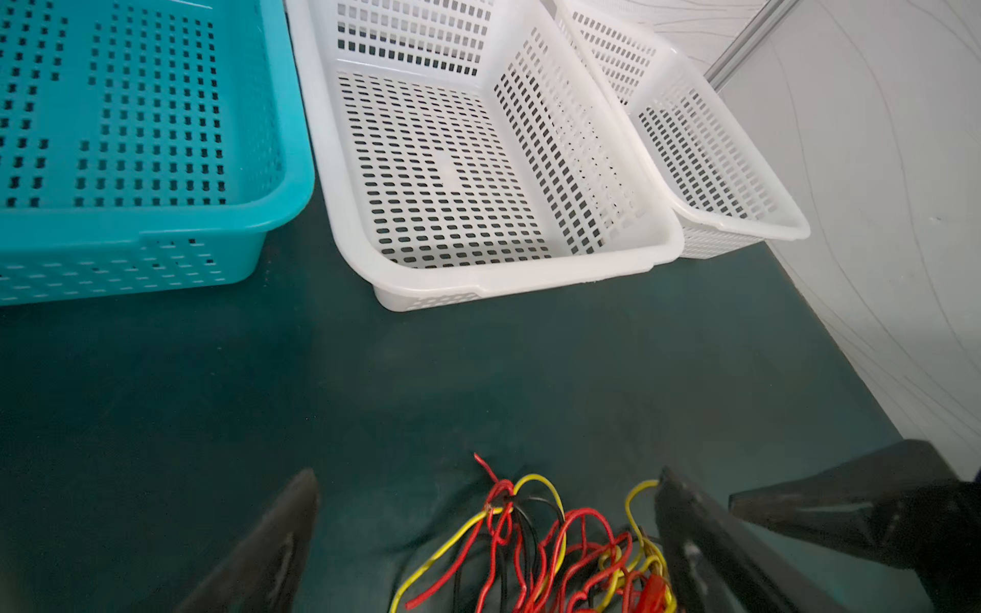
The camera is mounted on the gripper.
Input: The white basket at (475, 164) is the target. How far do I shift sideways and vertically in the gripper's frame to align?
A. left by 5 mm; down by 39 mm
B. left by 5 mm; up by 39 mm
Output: B
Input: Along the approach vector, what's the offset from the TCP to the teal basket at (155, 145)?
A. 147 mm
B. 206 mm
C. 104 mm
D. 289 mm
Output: B
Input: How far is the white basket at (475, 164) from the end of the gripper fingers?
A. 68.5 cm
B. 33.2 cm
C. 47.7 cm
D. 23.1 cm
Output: B
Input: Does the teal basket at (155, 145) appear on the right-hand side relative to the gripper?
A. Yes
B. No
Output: B
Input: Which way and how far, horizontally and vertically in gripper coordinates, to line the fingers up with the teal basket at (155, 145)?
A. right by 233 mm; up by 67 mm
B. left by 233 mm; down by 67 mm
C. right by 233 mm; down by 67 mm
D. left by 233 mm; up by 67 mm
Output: D
